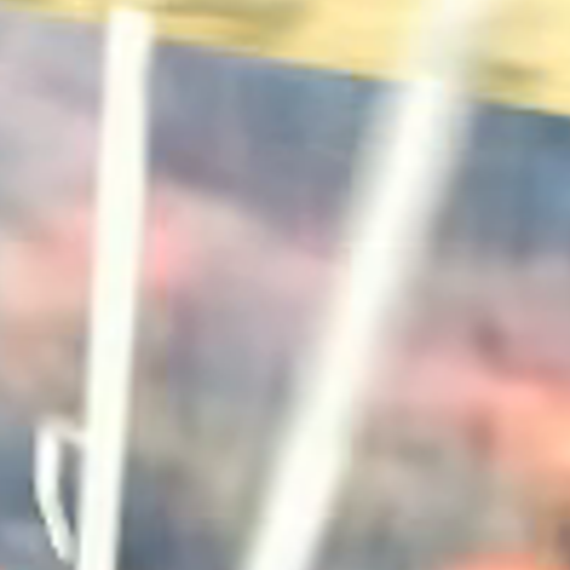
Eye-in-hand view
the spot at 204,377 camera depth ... 9.8 inches
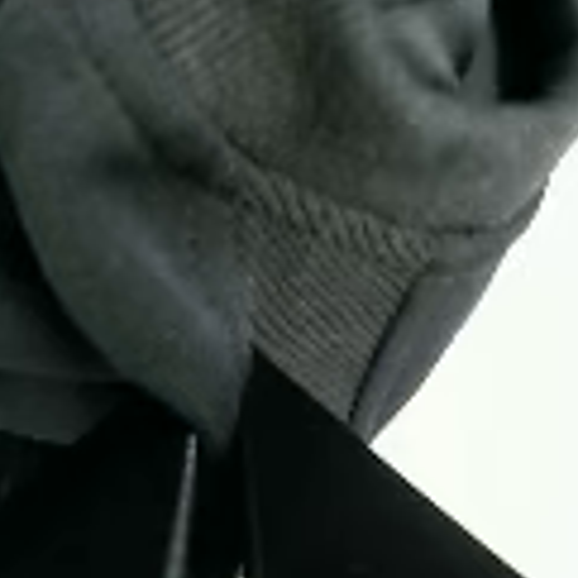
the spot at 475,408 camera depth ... 11.5 inches
